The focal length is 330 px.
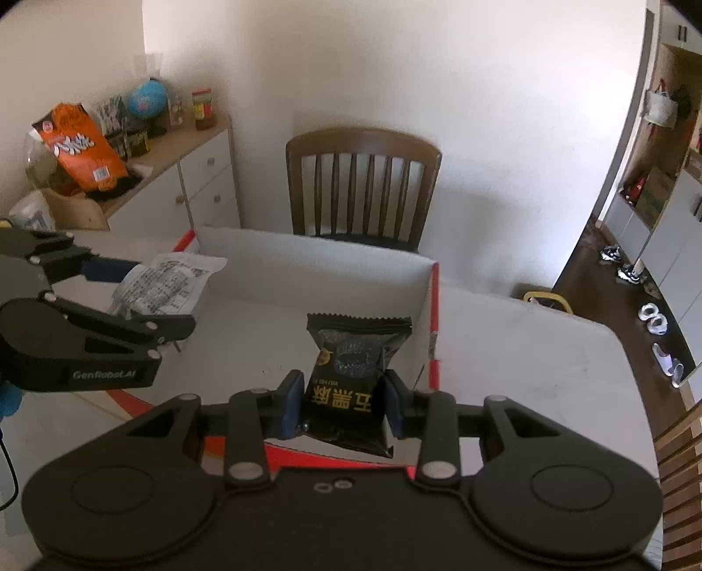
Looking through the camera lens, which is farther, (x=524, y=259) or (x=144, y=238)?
(x=524, y=259)

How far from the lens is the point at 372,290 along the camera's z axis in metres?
0.36

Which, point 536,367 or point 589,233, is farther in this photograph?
point 589,233

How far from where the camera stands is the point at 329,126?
902 mm

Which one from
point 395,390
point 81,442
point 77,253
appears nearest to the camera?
point 395,390

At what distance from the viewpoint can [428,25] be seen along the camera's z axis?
2.038 ft

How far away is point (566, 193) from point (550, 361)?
0.82 m

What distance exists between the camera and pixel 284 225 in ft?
3.92

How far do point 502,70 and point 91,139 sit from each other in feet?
3.30

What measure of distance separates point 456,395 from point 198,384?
28.0 centimetres

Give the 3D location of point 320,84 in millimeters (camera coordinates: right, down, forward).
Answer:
(-69, -636, 808)

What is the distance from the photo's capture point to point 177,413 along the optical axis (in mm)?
78

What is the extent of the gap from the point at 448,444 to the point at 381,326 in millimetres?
89

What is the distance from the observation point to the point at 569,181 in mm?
838

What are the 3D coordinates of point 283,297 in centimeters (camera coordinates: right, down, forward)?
(-7.4, -0.4, 39.3)

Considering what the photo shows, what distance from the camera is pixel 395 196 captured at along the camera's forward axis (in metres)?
0.99

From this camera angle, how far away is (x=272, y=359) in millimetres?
353

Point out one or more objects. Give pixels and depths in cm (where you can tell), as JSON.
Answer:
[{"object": "white table", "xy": [527, 352], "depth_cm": 37.3}, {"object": "black snack packet", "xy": [351, 369], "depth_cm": 13.7}, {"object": "white packet", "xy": [162, 281], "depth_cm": 21.0}, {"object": "white cabinet", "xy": [193, 176], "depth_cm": 81.2}, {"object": "wooden chair", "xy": [366, 141], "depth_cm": 85.9}, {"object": "orange bag", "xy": [79, 149]}]
